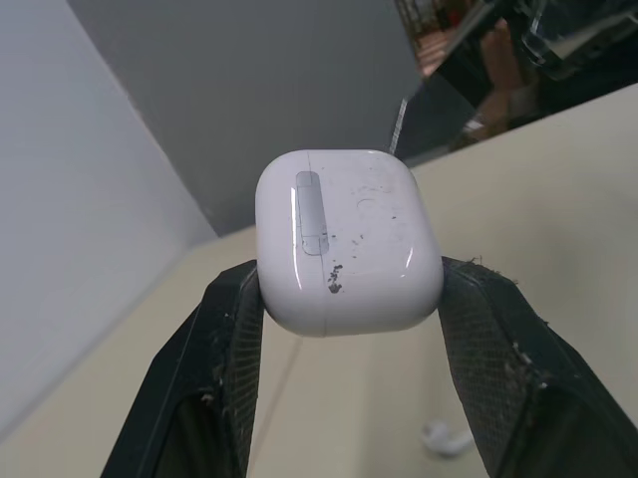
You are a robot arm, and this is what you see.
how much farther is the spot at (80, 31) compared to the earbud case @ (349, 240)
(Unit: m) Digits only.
0.623
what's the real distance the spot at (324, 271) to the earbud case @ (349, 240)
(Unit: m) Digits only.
0.010
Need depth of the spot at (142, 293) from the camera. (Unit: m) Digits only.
0.683
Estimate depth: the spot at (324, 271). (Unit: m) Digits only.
0.082
